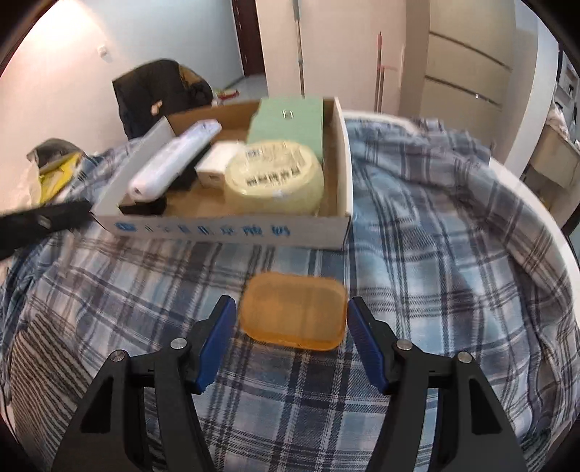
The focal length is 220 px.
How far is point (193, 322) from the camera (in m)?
0.13
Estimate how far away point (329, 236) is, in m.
0.14
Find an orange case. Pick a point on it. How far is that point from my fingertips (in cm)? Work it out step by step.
Where the fingertips would meet: at (291, 304), depth ≈ 12.9 cm
Orange case: at (293, 311), depth ≈ 11.1 cm
Forward = object depth - fingertip depth = 11.1 - 12.9 = -1.8 cm
Right of the fingertips ≈ 0.1 cm
Down from the fingertips ≈ -0.1 cm
Straight-line distance = √(forward² + right² + down²) = √((-1.8)² + 0.1² + (-0.1)²) = 1.8 cm
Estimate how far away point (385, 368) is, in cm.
6.5
